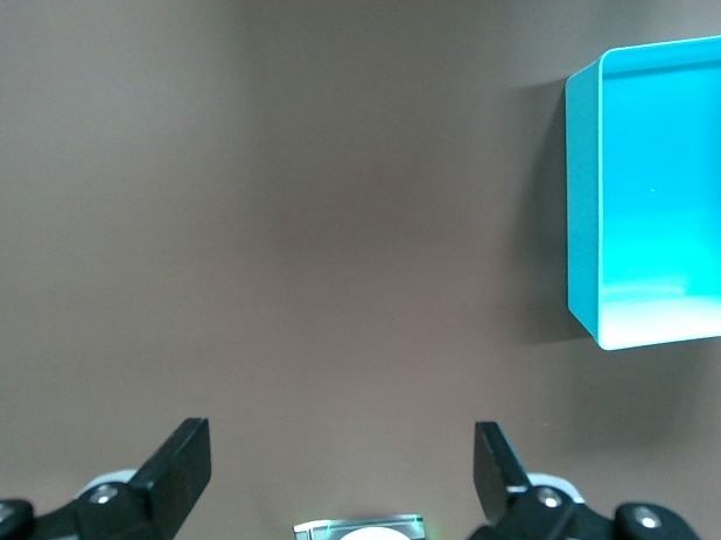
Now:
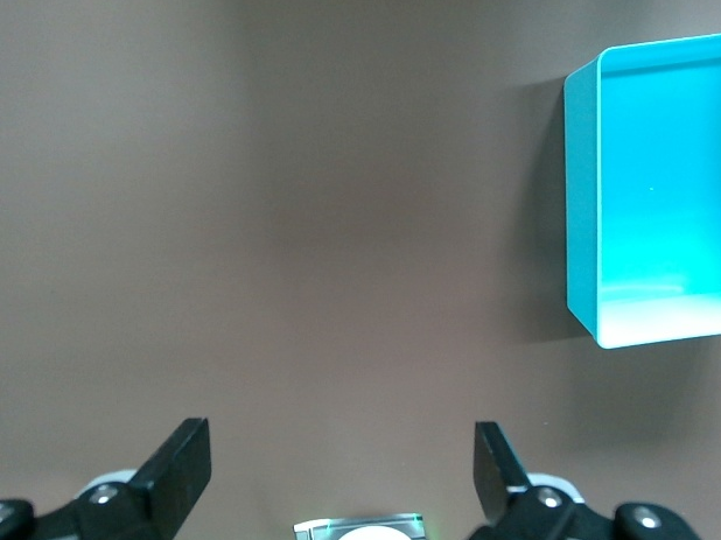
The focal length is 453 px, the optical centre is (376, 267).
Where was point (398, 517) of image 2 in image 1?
[398, 518]
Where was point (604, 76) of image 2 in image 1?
[606, 78]
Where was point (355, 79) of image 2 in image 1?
[356, 80]
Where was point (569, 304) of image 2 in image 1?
[570, 306]
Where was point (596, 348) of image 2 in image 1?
[598, 349]
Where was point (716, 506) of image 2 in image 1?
[717, 508]
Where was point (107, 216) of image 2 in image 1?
[109, 216]
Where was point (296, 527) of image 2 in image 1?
[296, 528]
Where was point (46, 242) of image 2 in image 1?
[47, 242]
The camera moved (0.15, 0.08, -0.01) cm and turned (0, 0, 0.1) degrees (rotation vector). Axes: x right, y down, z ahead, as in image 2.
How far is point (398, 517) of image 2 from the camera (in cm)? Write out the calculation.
In image 1: (398, 518)
Lens distortion: small
With the camera's turn undone = (398, 518) rotated by (0, 0, -0.1) degrees = (398, 518)
Disparity in y = 518 - 517 = 1 px, too small to triangulate
Depth by eye ≈ 68.9 cm
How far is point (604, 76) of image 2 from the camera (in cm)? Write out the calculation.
In image 1: (606, 78)
Lens distortion: small
With the camera's turn undone = (606, 78) rotated by (0, 0, -0.1) degrees = (606, 78)
Disparity in x = 606 - 604 = 2 px, too small to triangulate
Depth by eye ≈ 53.9 cm
